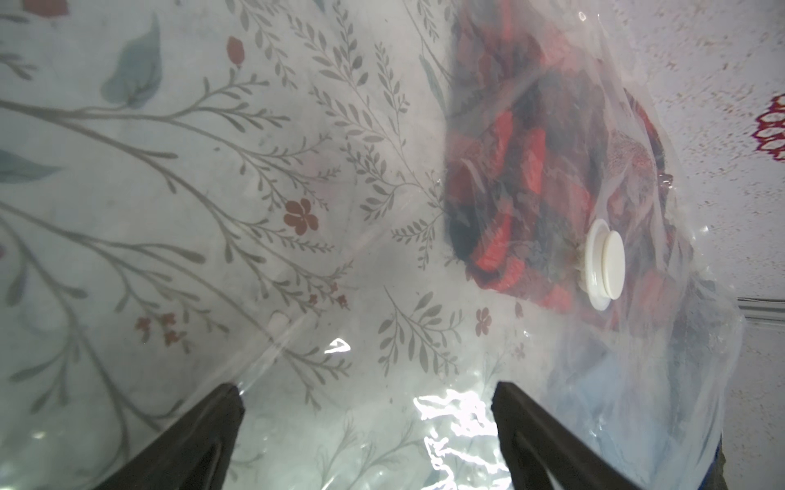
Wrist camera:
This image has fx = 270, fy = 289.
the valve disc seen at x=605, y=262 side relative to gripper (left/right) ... right
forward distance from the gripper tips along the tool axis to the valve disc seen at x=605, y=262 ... 7.6 cm
